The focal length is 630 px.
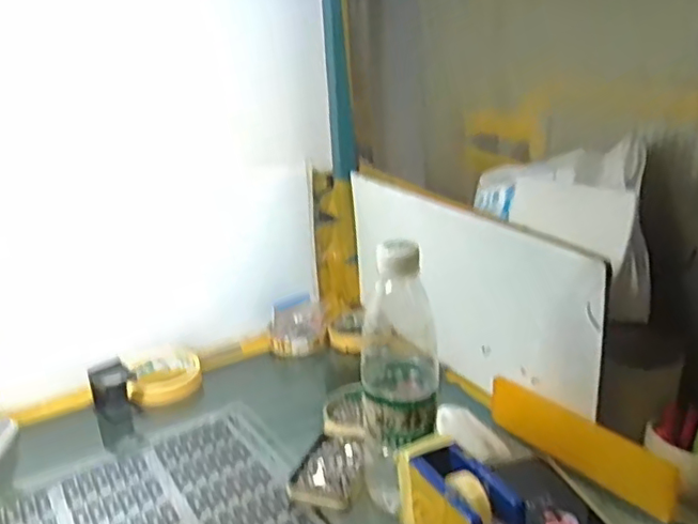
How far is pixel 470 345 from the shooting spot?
0.71 metres

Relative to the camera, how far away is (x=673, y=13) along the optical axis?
0.57 meters

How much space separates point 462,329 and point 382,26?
21.49 inches

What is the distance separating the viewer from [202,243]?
879mm

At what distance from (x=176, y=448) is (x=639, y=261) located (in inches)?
19.02

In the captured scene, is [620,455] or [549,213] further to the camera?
[549,213]

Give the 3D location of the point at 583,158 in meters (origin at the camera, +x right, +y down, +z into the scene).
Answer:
(0.238, -0.105, 0.647)

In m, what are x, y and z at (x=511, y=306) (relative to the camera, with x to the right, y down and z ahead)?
(0.165, 0.045, 0.642)

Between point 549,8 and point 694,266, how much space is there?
32.6 centimetres

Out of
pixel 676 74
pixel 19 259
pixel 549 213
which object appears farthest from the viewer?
pixel 19 259

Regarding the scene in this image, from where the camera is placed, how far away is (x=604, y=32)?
65.3 centimetres

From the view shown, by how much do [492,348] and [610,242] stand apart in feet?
0.55

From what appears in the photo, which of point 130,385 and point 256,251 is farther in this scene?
point 256,251

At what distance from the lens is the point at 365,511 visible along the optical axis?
547mm

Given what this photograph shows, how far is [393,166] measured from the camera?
3.553 ft

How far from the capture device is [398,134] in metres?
1.05

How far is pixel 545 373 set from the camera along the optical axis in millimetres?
614

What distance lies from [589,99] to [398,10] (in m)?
0.40

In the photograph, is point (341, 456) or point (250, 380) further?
point (250, 380)

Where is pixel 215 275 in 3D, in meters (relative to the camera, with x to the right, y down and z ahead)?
(-0.190, 0.019, 0.886)

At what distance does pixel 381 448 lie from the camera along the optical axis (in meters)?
0.52

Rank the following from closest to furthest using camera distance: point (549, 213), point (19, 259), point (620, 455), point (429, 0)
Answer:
point (620, 455)
point (549, 213)
point (19, 259)
point (429, 0)

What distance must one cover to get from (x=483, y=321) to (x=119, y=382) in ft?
1.35
